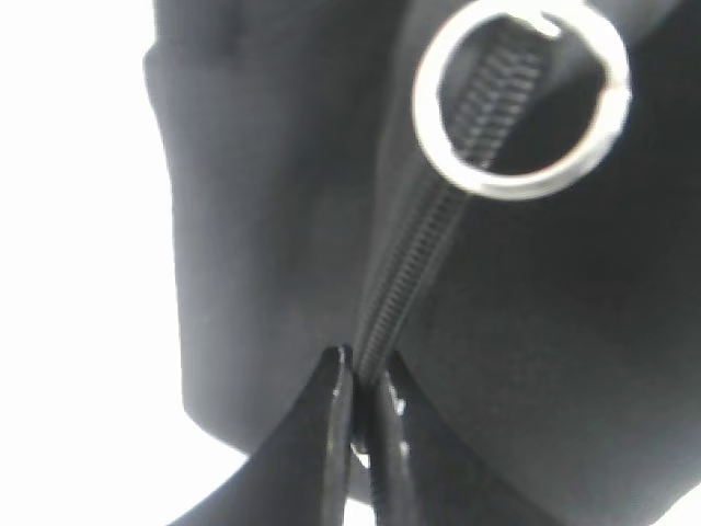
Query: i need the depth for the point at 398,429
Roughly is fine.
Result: About 8 cm
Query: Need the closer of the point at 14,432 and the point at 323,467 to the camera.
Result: The point at 323,467
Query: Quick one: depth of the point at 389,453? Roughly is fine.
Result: About 8 cm
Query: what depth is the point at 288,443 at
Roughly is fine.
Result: About 8 cm
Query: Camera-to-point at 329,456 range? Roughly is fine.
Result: About 8 cm
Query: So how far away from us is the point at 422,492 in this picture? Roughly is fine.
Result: About 7 cm
